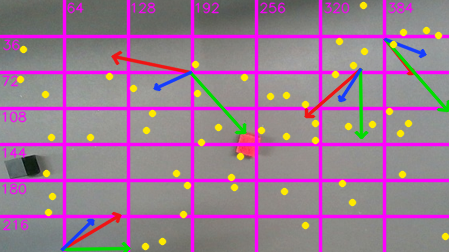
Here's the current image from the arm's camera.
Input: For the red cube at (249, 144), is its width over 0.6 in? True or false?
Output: true
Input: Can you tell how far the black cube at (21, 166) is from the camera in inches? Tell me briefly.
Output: It's about 22.9 in away.
